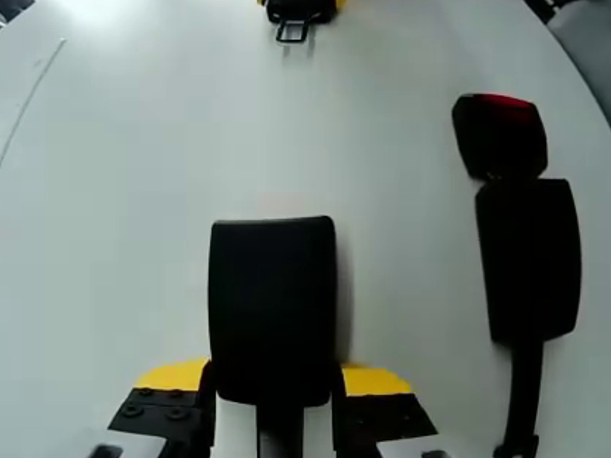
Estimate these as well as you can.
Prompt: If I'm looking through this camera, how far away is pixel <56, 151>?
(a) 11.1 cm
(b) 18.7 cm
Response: (b) 18.7 cm

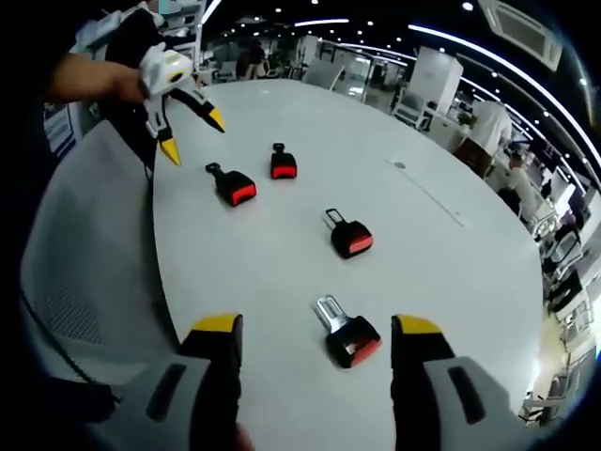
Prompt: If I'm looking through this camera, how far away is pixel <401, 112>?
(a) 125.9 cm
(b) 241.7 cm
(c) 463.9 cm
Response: (b) 241.7 cm

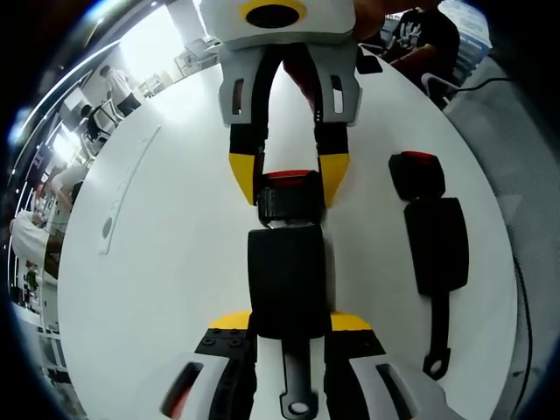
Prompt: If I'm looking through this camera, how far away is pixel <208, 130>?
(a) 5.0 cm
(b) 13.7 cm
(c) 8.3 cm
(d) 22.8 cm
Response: (d) 22.8 cm

